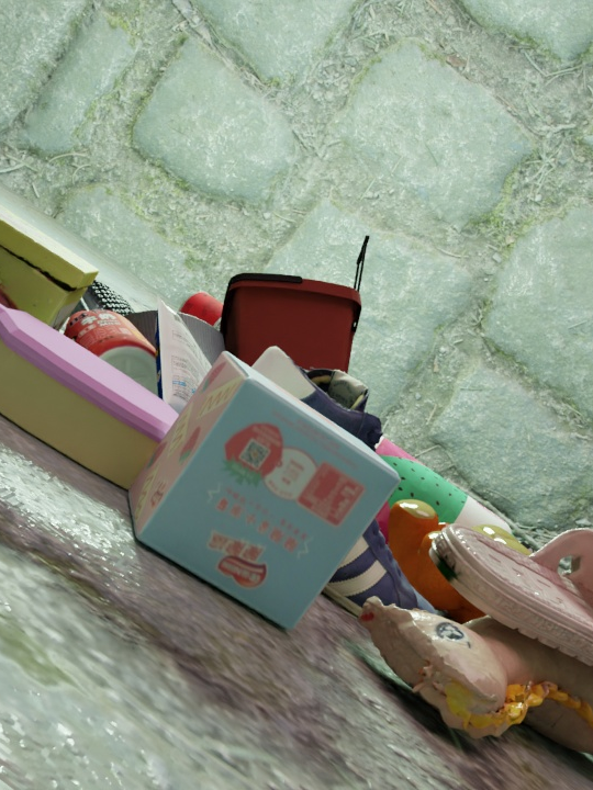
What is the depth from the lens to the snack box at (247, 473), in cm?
50.7
